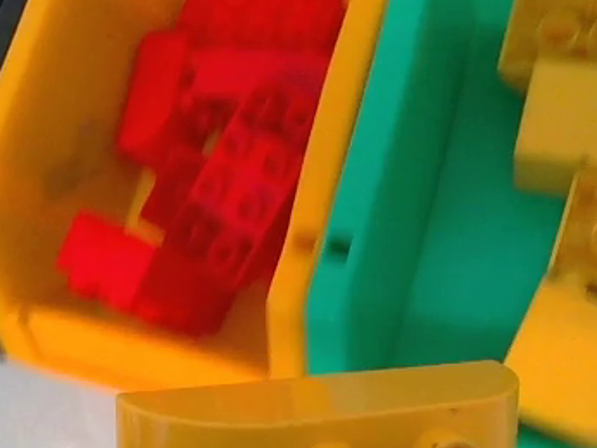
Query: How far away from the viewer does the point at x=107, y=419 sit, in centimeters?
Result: 26.1 cm
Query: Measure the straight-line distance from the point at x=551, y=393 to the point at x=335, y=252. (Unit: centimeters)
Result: 7.3 cm
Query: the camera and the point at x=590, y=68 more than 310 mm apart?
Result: no
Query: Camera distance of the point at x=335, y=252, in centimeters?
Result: 17.0 cm
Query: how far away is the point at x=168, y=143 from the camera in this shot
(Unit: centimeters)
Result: 25.7 cm
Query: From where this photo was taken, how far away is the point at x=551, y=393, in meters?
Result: 0.183 m
